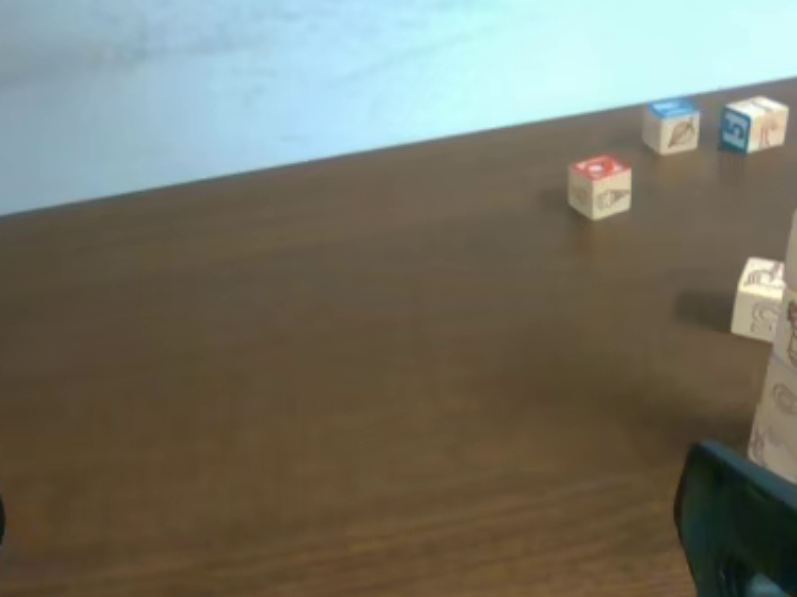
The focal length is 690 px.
Planning a pinch grasp: is the pale wooden cube @ (x=600, y=175) narrower than the 3 inches finger gap? Write 1 for yes and 0 for no. -> 1
In this picture, how far from the camera is the animal block @ (x=755, y=117) in inches? Round it. Number only. -> 19
